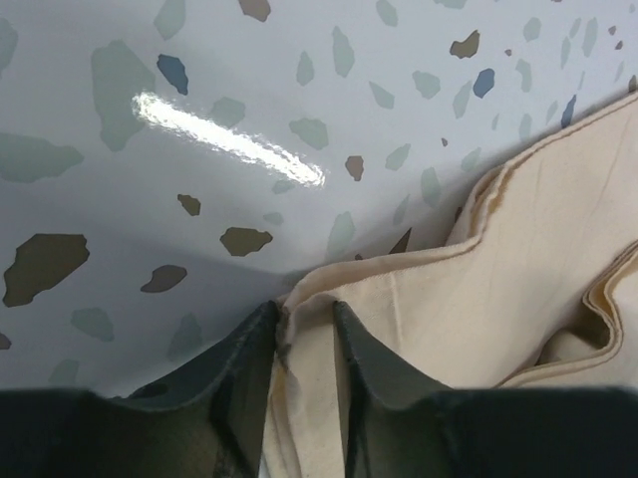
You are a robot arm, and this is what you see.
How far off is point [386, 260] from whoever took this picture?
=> 17.2 cm
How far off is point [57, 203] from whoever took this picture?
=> 10.1 cm
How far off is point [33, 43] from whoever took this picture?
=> 8.9 cm
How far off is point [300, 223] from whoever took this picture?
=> 14.7 cm
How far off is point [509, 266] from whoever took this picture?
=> 23.4 cm
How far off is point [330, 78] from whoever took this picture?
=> 13.4 cm
